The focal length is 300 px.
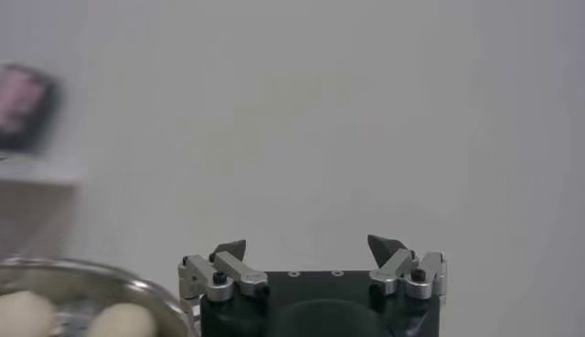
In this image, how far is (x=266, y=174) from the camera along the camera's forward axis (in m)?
0.628

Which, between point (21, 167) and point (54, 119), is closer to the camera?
point (21, 167)

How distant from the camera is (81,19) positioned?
1.010 metres

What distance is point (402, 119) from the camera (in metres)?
0.549

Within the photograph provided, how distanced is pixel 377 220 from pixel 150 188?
1.815ft

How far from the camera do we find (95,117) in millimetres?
889

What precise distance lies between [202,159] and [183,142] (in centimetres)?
8.0

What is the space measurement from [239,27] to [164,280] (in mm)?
622

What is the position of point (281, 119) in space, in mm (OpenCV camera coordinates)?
(-29, -115, 640)

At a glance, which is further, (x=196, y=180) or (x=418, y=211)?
(x=196, y=180)

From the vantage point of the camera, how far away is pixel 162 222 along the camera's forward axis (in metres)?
0.713

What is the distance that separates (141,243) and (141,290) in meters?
0.370

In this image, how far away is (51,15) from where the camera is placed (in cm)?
103.8

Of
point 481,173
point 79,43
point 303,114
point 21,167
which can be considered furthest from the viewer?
point 79,43

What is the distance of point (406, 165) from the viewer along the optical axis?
0.532 metres

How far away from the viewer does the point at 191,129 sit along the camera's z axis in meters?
0.734

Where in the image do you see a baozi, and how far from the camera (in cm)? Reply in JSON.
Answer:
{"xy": [123, 320], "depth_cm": 37.1}

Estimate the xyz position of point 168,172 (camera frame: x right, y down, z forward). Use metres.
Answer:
(-0.309, -0.003, 0.737)
